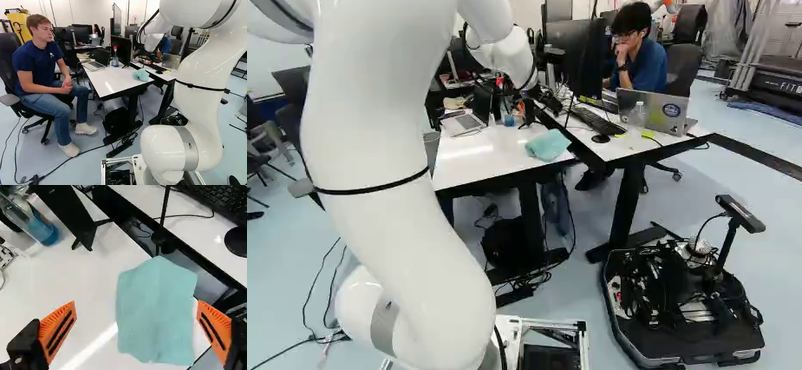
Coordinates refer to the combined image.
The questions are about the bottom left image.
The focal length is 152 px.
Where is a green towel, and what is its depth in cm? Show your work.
Position in the image: (156, 309)
Edge pixels: (155, 362), (156, 256)
Size in the image = sqrt((156 - 155)^2 + (362 - 256)^2) = 106 px
True size: about 23.4 cm
Depth = focal length * true size / size in the image = 152 * 23.4 / 106 = 33.6 cm
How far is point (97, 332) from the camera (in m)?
0.362
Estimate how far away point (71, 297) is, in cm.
40.8
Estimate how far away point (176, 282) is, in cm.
34.6
